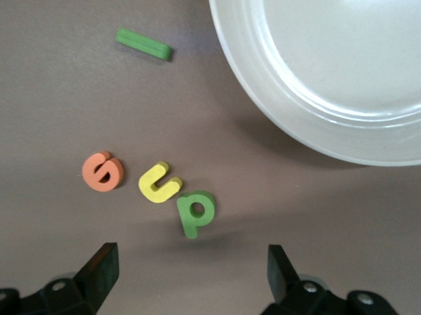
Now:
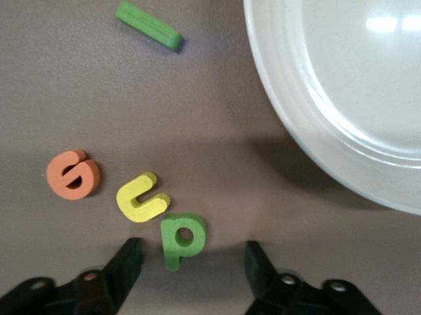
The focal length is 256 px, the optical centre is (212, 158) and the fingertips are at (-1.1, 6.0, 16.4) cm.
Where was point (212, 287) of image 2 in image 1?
[227, 249]
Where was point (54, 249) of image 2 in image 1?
[97, 232]
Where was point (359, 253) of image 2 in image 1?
[346, 207]
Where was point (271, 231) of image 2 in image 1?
[269, 197]
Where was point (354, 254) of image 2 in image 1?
[341, 208]
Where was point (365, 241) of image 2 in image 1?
[349, 195]
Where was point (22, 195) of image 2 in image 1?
[65, 193]
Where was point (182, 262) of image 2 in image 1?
[199, 230]
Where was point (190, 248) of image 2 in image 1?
[203, 218]
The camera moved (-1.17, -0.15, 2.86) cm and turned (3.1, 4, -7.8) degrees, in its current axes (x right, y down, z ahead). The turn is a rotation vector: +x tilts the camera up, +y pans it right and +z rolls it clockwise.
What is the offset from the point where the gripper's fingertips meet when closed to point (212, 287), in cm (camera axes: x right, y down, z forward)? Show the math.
In image 1: (227, 249)
Lens distortion: small
With the camera's turn undone = (227, 249) rotated by (-3.1, -4, 7.8) degrees = (196, 265)
Shift in y = 265 − 287 = -22 px
Pixels from centre = 265 − 158 = 107 px
Depth = (focal length × move down − pixels from centre × move ahead) ÷ shift = (256 × (-0.15) − 107 × 2.86) ÷ (-22) = (-38.4 − 306.02) ÷ (-22) = -344.42 ÷ (-22) = 15.7 cm
Right of the camera = (x − centre x) × depth ÷ focal length = (212 − 212) × 15.7 ÷ 256 = 0.0 cm
Down from the camera = (y − centre y) × depth ÷ focal length = (287 − 158) × 15.7 ÷ 256 = 7.9 cm
From the fingertips = (right, down, depth) − fingertips = (0.0, 7.9, 15.7) − (-1.1, 6.0, 16.4) = (1.1, 1.9, -0.7) cm
Would the fingertips close on that exact spot? no
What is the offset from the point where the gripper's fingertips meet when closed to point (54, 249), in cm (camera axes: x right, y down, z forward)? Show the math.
In image 1: (97, 232)
Lens distortion: small
With the camera's turn undone = (97, 232) rotated by (-3.1, -4, 7.8) degrees = (62, 232)
Shift in y = 232 − 249 = -17 px
Pixels from centre = 232 − 158 = 74 px
Depth = (focal length × move down − pixels from centre × move ahead) ÷ shift = (256 × (-0.15) − 74 × 2.86) ÷ (-17) = (-38.4 − 211.64) ÷ (-17) = -250.04 ÷ (-17) = 14.7 cm
Right of the camera = (x − centre x) × depth ÷ focal length = (54 − 212) × 14.7 ÷ 256 = -9.1 cm
Down from the camera = (y − centre y) × depth ÷ focal length = (249 − 158) × 14.7 ÷ 256 = 5.2 cm
From the fingertips = (right, down, depth) − fingertips = (-9.1, 5.2, 14.7) − (-1.1, 6.0, 16.4) = (-8.0, -0.8, -1.7) cm
Would the fingertips close on that exact spot? no
